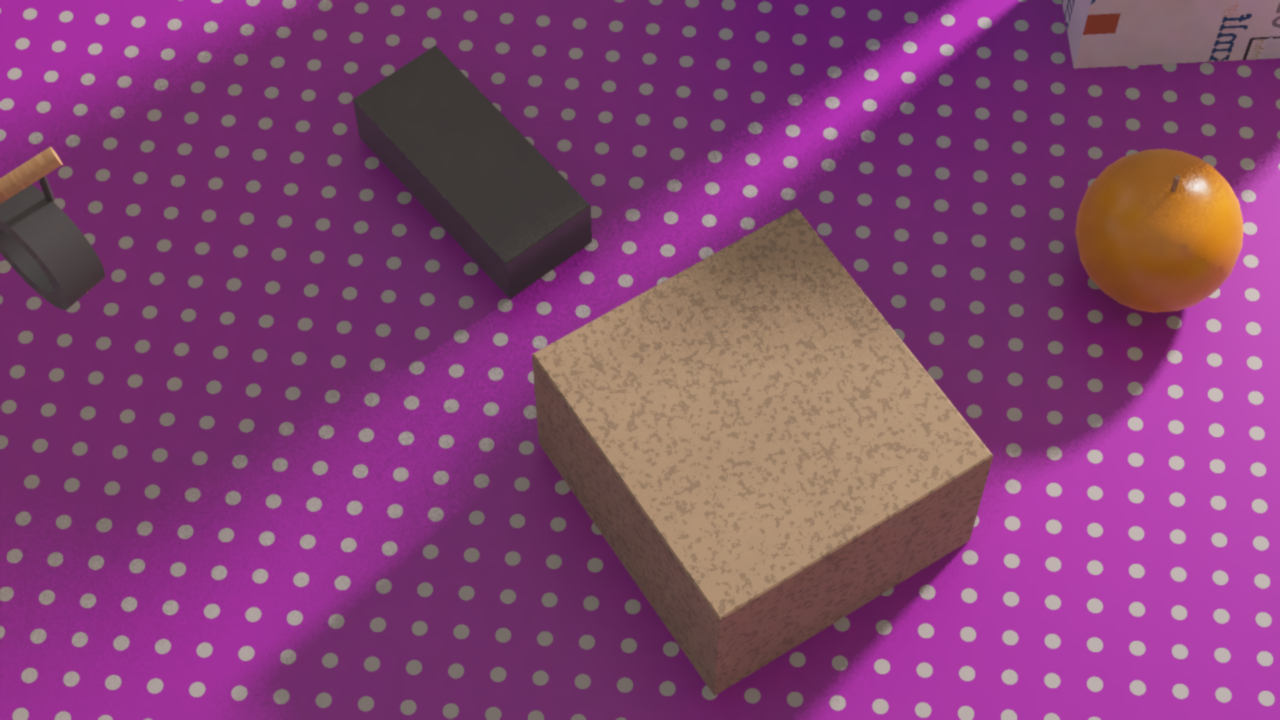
The camera is separated from the box near (x=758, y=448) by 101.7 centimetres.
Measured point to point, the box near (x=758, y=448) and the block near (x=473, y=171) are 21.9 centimetres apart.
The z-distance from the camera to the spot at (x=807, y=579) is 100.4 centimetres.
The estimated depth of the spot at (x=696, y=393) from the camera is 103.0 centimetres.
The distance separating the spot at (x=1148, y=203) and the spot at (x=876, y=422) is roughly 17.6 centimetres.
The depth of the block near (x=473, y=171) is 114.5 centimetres.
Given the spot at (x=1058, y=227) and the spot at (x=733, y=461), the farther one from the lens is the spot at (x=1058, y=227).
Relative to the camera, the spot at (x=876, y=422) sits at a depth of 102.3 centimetres.
